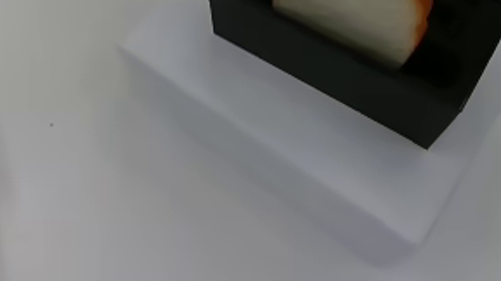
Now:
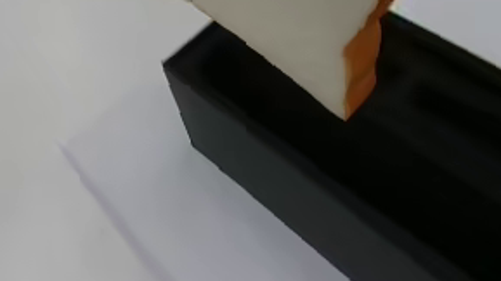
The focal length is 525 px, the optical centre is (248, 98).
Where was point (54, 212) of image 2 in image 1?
[96, 102]
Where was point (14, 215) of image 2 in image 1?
[64, 108]
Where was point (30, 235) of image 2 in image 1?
[82, 120]
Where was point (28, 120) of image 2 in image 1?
[49, 33]
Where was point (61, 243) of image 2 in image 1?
[109, 123]
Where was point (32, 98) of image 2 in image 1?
[46, 14]
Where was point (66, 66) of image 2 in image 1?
out of view
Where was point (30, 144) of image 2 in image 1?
[58, 53]
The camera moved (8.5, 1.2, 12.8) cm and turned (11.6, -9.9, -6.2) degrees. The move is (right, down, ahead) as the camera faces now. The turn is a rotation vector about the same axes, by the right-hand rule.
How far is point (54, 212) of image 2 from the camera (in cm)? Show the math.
Same point in image 1: (96, 102)
Lens distortion: small
Without the rotation = (96, 102) rotated by (-11.6, 9.9, 6.2) degrees = (183, 196)
Shift in x = 183 - 54 = 129 px
Pixels from centre = 183 - 248 = -65 px
Depth = (focal length × move right - pixels from centre × move ahead) / shift = (525 × 8.5 - (-65) × 12.8) / 129 = (4462.5 - (-832)) / 129 = 5294.5 / 129 = 41.0 cm
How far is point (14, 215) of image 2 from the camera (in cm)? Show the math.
Same point in image 1: (64, 108)
Lens distortion: small
Without the rotation = (64, 108) rotated by (-11.6, 9.9, 6.2) degrees = (153, 199)
Shift in x = 153 - 14 = 139 px
Pixels from centre = 153 - 248 = -95 px
Depth = (focal length × move right - pixels from centre × move ahead) / shift = (525 × 8.5 - (-95) × 12.8) / 139 = (4462.5 - (-1216)) / 139 = 5678.5 / 139 = 40.9 cm
